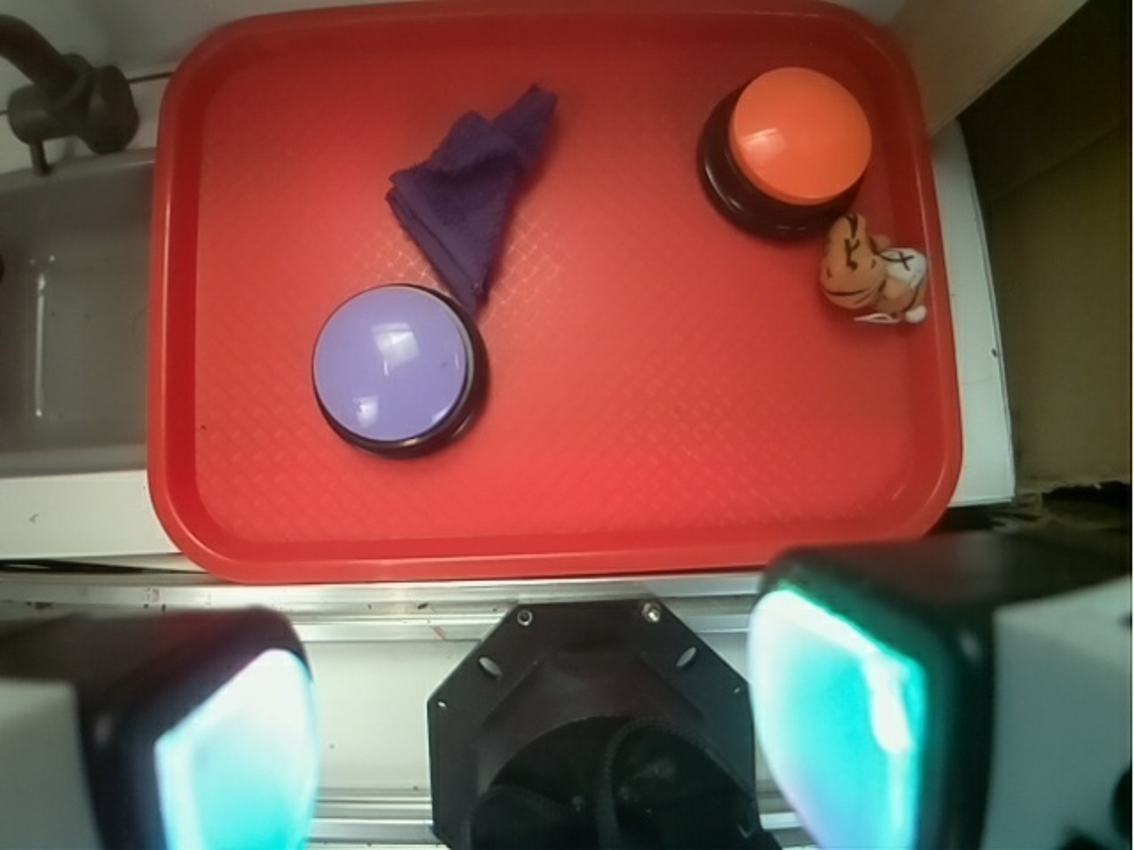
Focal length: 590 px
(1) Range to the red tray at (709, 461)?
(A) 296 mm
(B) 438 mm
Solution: (A)
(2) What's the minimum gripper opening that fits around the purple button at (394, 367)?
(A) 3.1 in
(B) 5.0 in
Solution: (A)
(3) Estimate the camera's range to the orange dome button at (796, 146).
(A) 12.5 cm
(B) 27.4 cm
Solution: (B)
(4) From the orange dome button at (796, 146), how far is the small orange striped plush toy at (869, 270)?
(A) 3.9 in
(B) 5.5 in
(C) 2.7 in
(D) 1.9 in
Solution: (C)
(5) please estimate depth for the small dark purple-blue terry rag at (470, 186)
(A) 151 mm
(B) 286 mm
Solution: (B)
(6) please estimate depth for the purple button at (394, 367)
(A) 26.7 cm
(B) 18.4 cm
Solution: (A)
